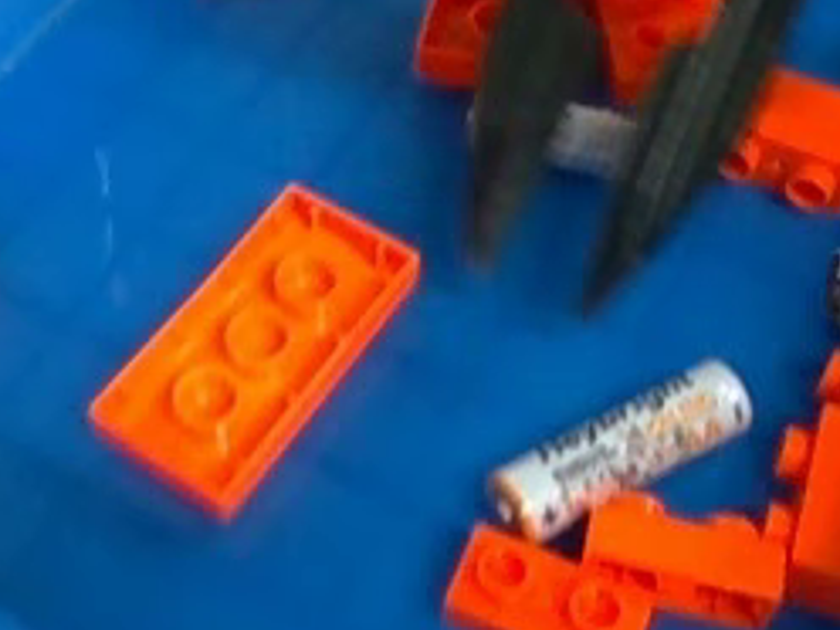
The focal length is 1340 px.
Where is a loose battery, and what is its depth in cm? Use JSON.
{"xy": [621, 442], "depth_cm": 22.1}
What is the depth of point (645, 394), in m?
0.234
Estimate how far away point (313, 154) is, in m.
0.277
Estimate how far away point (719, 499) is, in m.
0.222
